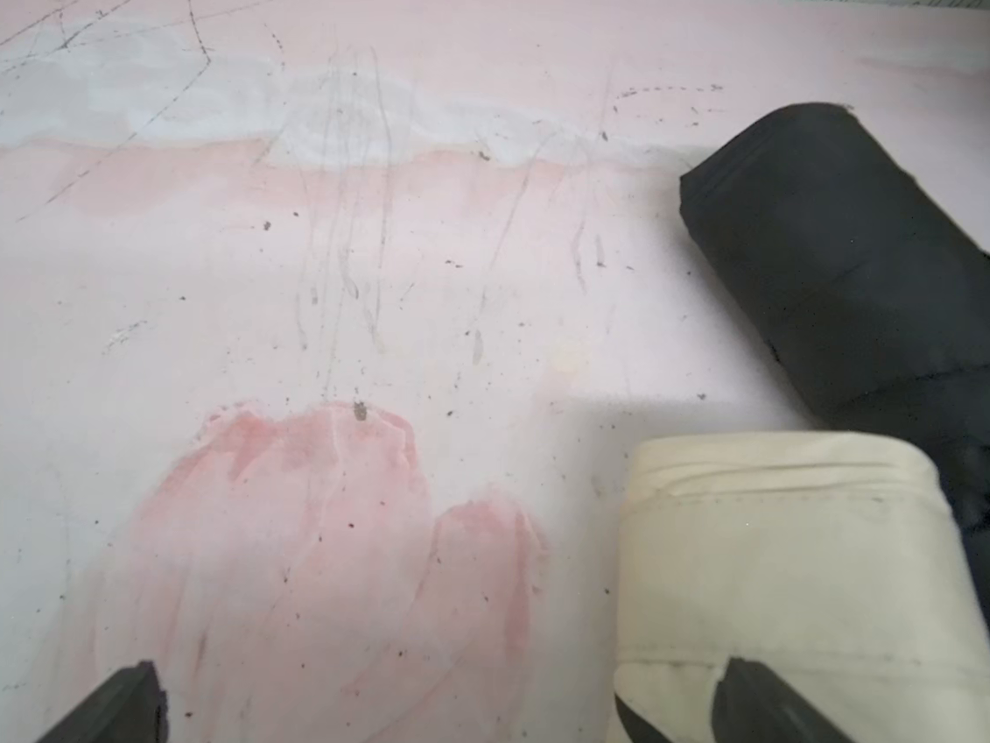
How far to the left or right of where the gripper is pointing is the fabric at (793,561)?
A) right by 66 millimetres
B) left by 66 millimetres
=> A
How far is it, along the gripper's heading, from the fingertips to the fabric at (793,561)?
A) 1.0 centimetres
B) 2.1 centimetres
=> B
